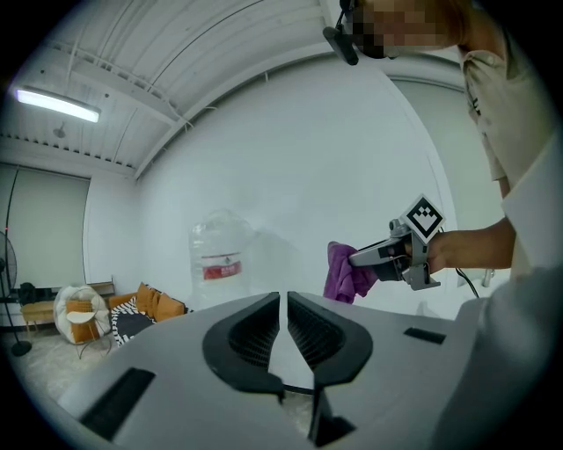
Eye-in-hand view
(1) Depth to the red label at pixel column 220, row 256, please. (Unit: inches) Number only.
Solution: 21.0
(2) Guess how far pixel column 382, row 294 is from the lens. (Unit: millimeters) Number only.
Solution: 515
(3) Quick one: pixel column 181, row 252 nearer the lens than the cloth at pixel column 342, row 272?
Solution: no
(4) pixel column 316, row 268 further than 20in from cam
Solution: yes
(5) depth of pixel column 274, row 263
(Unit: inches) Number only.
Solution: 29.2
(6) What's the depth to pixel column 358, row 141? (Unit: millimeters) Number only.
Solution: 624
